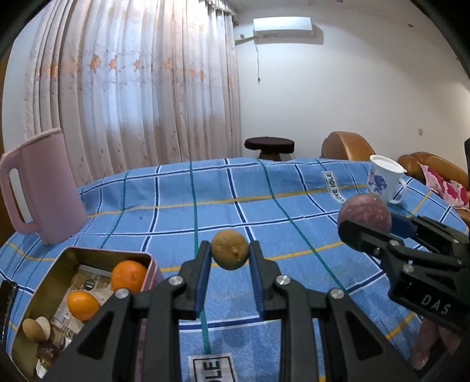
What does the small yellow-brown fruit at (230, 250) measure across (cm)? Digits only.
2.4
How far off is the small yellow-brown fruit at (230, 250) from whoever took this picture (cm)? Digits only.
10.9
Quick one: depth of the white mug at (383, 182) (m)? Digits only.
0.291
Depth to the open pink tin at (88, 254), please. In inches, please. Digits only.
6.7
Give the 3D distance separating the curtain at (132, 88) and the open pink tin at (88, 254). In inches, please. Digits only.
45.9
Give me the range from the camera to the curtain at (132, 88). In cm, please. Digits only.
88.0
